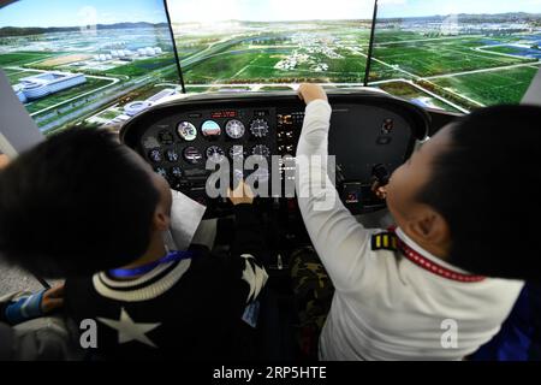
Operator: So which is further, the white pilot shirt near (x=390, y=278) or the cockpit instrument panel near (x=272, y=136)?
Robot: The cockpit instrument panel.
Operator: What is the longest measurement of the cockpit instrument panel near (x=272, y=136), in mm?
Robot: 1059mm.
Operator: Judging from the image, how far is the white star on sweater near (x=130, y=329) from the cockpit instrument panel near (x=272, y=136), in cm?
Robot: 80.9cm.
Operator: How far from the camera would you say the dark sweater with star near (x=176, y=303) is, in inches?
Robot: 20.6in.
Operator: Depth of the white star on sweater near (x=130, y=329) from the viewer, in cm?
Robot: 51.9cm.
